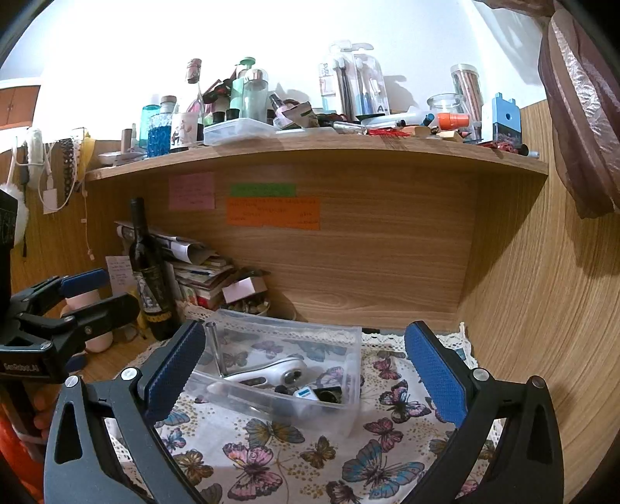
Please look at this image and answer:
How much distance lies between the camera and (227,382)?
0.25 meters

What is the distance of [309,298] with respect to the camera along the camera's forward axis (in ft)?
1.72

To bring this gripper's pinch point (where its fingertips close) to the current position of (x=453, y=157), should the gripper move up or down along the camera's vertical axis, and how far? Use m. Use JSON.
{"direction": "up", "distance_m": 0.140}

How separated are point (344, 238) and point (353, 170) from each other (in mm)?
134

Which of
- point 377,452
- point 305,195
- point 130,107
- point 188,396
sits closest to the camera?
point 377,452

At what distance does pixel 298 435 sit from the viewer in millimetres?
249

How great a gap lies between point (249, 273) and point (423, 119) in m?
0.41

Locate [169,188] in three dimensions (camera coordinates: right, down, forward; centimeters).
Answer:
(-34.1, -17.5, 52.2)

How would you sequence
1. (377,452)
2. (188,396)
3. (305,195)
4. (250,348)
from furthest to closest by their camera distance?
(305,195) > (250,348) > (188,396) > (377,452)

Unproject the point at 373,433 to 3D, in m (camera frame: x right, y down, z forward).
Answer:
(0.092, 0.233, 0.245)

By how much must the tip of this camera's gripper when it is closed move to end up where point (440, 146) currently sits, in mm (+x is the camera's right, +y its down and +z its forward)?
(133, -145, 60)

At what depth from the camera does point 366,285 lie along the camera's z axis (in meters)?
0.48

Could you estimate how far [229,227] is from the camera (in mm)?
518

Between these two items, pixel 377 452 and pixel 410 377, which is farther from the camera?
pixel 410 377

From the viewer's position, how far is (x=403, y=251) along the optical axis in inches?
17.45

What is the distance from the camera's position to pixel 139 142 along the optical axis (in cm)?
37.5

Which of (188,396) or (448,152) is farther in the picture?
(188,396)

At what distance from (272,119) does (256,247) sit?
0.893 ft

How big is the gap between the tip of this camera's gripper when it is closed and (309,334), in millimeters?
293

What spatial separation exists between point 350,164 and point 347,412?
397 mm

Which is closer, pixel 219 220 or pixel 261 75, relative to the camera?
pixel 261 75

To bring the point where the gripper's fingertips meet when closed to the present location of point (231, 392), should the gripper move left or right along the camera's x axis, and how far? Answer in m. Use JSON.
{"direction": "left", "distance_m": 0.093}

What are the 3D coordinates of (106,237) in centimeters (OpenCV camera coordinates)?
(-45.6, -4.7, 41.2)

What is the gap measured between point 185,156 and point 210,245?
0.31 metres

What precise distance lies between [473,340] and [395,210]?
0.29 m

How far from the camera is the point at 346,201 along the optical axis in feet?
1.45

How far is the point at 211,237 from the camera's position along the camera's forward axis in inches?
21.12
